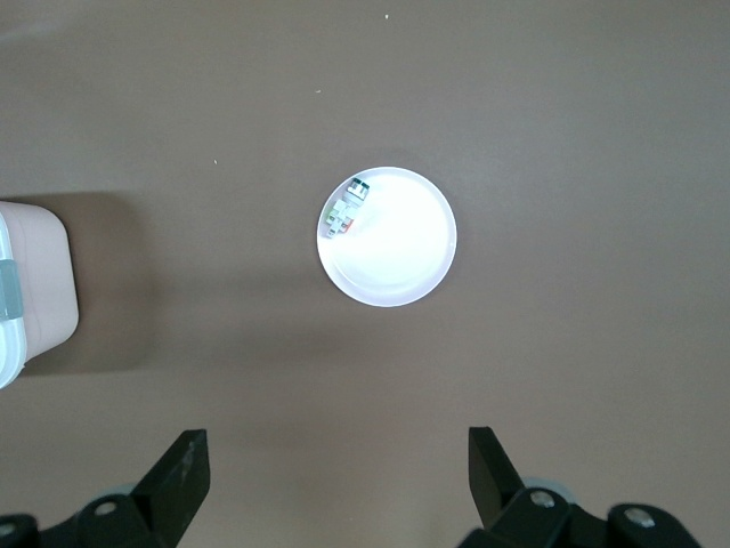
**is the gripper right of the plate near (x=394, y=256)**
no

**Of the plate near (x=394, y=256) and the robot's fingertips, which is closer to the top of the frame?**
the plate near (x=394, y=256)

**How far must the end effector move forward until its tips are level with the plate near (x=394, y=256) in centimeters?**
44.5

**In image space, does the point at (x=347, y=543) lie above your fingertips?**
no

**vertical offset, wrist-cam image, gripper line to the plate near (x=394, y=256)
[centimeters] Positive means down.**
-3.5

